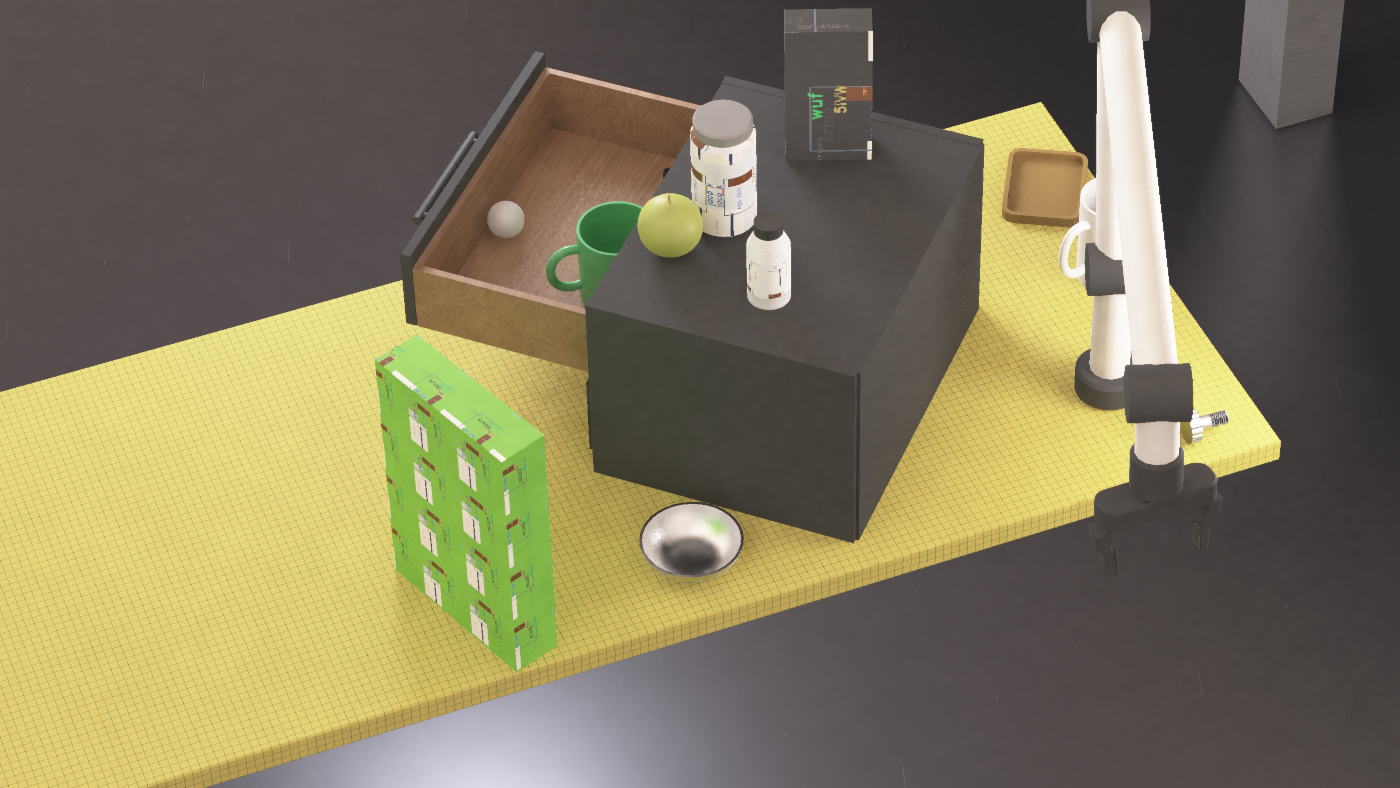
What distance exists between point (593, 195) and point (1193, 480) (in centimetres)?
84.2

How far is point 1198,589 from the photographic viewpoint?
17.752 ft

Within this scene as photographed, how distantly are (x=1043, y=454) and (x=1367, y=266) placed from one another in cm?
140.7

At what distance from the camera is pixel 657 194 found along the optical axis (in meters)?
4.498

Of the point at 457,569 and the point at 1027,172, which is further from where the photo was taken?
the point at 1027,172

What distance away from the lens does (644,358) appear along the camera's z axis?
439.7 centimetres

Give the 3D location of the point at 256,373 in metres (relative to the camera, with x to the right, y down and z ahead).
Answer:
(-0.477, -0.022, 4.661)

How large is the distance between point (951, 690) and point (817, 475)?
3.100 ft

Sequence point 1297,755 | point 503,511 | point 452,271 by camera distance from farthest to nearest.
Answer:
point 1297,755 > point 452,271 > point 503,511

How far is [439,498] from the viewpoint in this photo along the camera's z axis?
4282 millimetres

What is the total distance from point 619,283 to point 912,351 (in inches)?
12.53

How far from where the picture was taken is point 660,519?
4460 mm

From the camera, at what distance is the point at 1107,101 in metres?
4.311

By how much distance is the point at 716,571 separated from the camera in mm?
4396

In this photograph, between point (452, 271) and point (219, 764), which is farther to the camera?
point (452, 271)

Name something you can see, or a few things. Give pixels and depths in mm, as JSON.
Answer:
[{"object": "bowl", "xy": [691, 541], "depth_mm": 4464}, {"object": "ball", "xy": [505, 219], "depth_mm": 4590}]

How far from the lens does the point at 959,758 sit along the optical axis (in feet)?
17.124

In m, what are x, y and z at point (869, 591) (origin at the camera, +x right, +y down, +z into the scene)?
(0.212, 0.247, 5.419)
